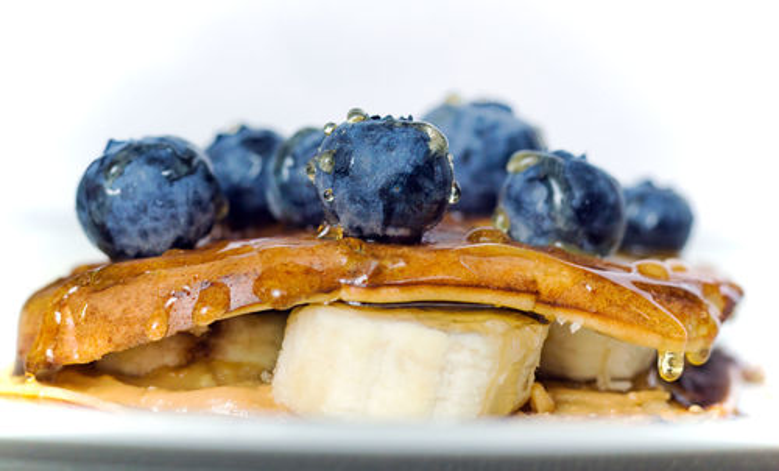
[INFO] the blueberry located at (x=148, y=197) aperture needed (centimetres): 1.7
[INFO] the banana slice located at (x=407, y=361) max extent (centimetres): 2.8
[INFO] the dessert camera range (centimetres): 14.0
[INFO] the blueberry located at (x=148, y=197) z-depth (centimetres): 15.7
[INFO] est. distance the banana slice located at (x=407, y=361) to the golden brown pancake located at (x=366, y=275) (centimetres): 1.0
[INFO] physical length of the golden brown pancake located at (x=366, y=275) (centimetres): 7.8
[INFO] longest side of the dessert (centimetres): 8.0
